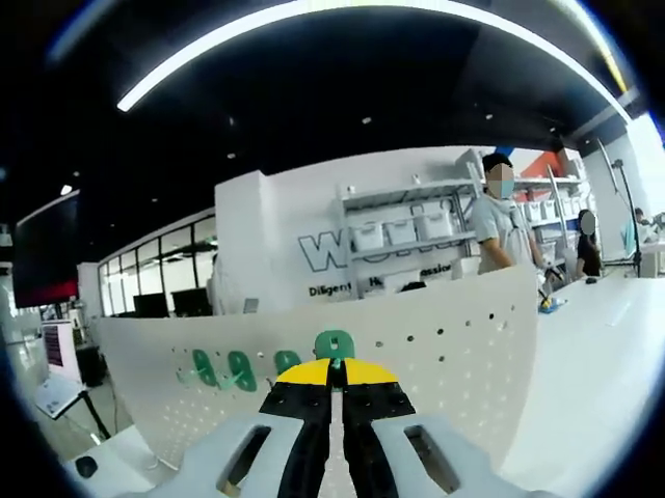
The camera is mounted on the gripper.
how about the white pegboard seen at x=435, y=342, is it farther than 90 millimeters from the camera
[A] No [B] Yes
[B] Yes
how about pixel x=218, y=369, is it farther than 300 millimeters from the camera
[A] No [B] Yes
[A] No
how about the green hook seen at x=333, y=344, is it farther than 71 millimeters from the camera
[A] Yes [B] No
[A] Yes
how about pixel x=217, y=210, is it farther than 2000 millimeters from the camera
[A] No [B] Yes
[B] Yes
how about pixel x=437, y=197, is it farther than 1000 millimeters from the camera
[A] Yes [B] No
[A] Yes
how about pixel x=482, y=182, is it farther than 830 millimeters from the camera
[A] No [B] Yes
[B] Yes
